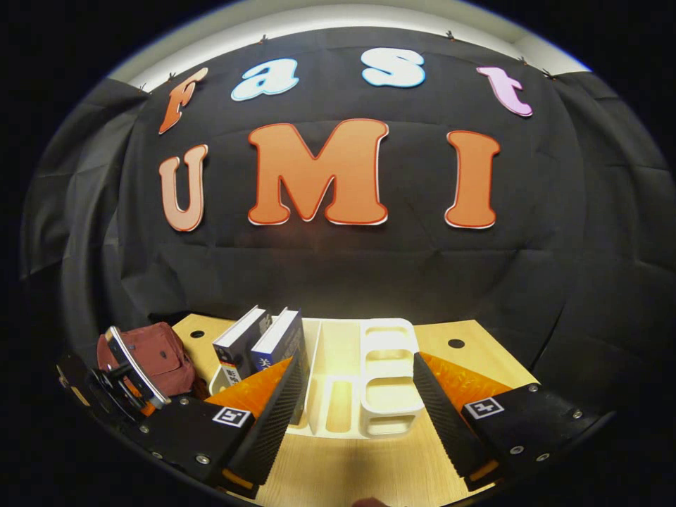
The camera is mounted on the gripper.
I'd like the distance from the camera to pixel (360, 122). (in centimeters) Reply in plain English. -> Measured from the camera, pixel (360, 122) is 45.5 cm away.
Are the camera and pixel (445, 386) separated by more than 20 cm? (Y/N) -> N
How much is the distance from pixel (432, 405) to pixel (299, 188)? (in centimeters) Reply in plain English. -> Measured in 3D, the distance from pixel (432, 405) to pixel (299, 188) is 52.9 cm.
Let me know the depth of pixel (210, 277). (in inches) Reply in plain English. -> Relative to the camera, pixel (210, 277) sits at a depth of 26.1 in.
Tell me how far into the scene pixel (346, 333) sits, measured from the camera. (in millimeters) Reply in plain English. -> The distance from the camera to pixel (346, 333) is 436 mm.
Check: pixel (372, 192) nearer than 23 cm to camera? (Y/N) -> N
